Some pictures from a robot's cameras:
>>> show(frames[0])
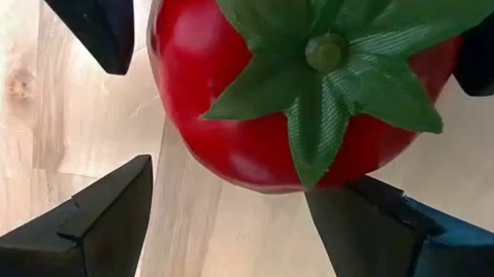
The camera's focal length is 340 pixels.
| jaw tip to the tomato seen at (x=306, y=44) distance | 5.8 centimetres |
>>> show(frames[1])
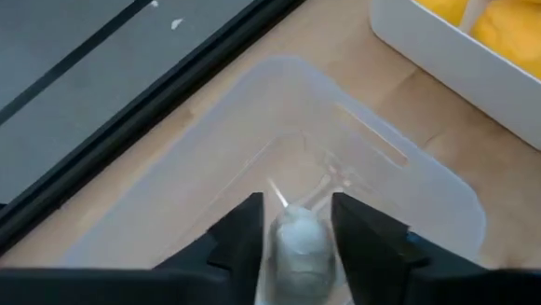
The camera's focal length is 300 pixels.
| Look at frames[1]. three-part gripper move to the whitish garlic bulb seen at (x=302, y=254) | 0.0 centimetres to the right, 0.7 centimetres down, 1.6 centimetres back |
